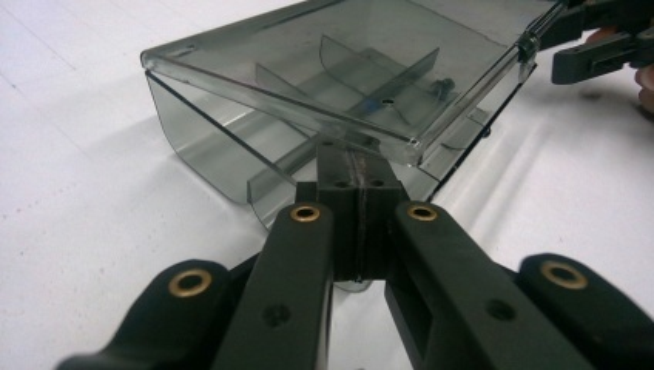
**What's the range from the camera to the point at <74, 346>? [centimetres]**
Roughly 15.8 centimetres.

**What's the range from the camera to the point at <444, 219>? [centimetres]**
Roughly 8.0 centimetres.

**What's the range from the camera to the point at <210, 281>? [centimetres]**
Roughly 6.2 centimetres.

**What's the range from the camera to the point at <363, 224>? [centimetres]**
Roughly 9.0 centimetres.

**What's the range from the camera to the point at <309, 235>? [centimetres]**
Roughly 7.3 centimetres.

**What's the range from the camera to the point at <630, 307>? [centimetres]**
Roughly 5.6 centimetres.

